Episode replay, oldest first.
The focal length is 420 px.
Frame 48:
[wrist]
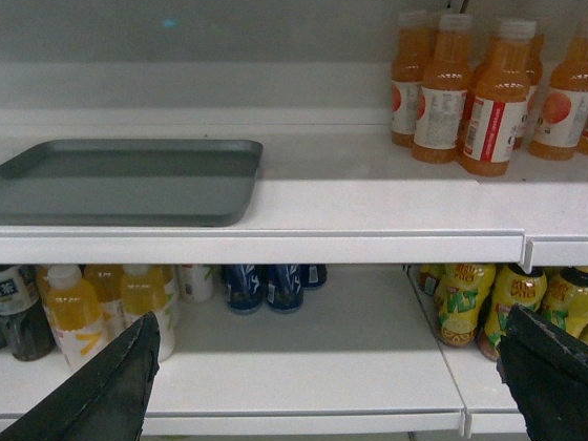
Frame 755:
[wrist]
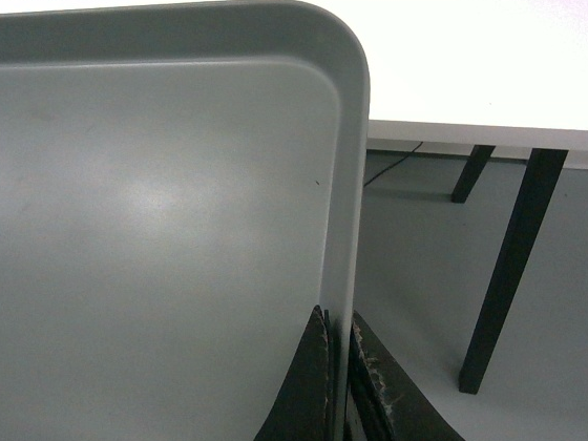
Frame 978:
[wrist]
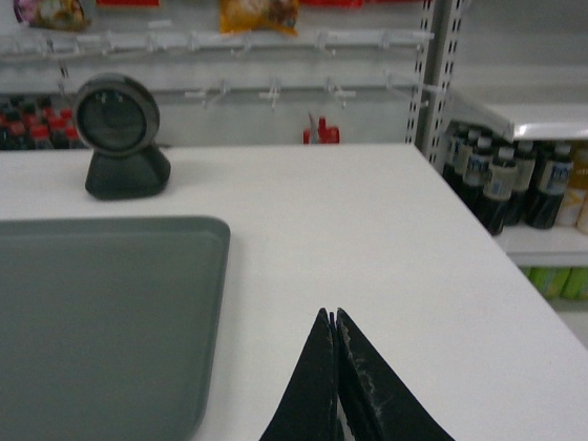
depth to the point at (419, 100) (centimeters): 113.3
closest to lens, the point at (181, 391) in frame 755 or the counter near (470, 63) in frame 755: point at (181, 391) in frame 755
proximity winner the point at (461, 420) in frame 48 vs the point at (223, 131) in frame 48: point at (461, 420) in frame 48
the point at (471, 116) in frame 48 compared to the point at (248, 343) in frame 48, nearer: point at (471, 116) in frame 48
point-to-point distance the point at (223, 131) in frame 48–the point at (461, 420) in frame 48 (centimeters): 59.2
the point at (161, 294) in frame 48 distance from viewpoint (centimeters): 62.0
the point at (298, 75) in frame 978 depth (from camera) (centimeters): 107.0
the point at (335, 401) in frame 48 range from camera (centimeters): 60.8
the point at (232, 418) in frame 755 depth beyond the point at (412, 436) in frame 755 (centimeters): 3.6
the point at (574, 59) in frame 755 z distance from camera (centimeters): 38.7
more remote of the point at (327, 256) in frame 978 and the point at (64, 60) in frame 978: point at (64, 60) in frame 978
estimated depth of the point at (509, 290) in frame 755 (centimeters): 73.2
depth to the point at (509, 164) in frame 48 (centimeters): 63.3
